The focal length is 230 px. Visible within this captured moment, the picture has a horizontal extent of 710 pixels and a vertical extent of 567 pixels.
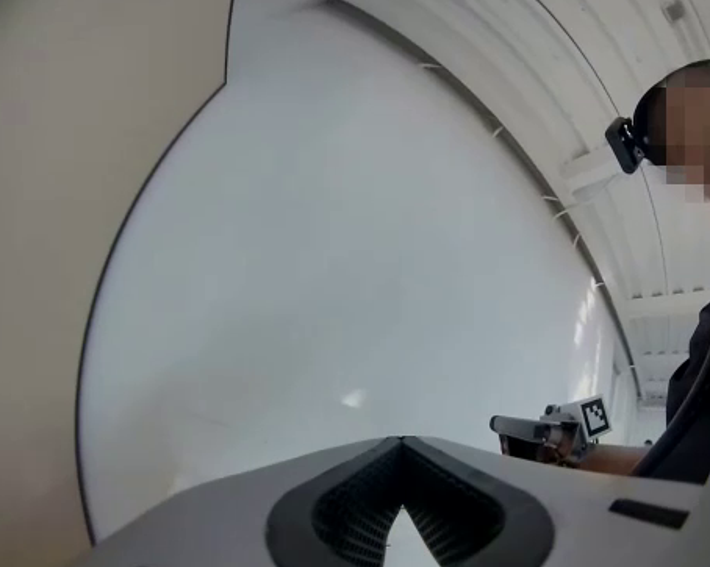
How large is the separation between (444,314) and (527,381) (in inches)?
25.28

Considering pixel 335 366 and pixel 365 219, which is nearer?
pixel 335 366

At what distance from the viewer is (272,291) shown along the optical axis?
1.884ft

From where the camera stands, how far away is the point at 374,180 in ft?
2.56

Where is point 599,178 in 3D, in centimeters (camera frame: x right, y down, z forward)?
(148.2, -75.7, 99.7)

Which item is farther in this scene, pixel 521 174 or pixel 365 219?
pixel 521 174

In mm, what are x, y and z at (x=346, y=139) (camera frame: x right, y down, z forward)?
(-41, -493, 780)

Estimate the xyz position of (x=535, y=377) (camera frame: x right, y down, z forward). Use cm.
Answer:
(90.9, 45.6, 91.8)

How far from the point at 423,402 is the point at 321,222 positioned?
24.18 inches

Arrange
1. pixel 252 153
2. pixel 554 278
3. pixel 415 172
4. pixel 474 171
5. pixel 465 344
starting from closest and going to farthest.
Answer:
pixel 252 153
pixel 465 344
pixel 415 172
pixel 474 171
pixel 554 278

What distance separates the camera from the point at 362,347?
62.2 cm

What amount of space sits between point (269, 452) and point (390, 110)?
125.7 centimetres

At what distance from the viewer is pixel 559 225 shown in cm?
142.0

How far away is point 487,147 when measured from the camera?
1.17 m

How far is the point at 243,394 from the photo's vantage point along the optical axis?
48.6cm

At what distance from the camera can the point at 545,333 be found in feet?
3.36

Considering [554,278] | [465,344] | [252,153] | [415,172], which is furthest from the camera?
[554,278]

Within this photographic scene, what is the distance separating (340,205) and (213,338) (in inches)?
19.08

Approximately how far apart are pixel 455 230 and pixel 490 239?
22.9 cm

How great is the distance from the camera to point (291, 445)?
19.21 inches

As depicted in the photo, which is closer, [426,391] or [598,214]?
[426,391]

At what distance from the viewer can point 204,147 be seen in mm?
589

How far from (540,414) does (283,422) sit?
4.134 ft
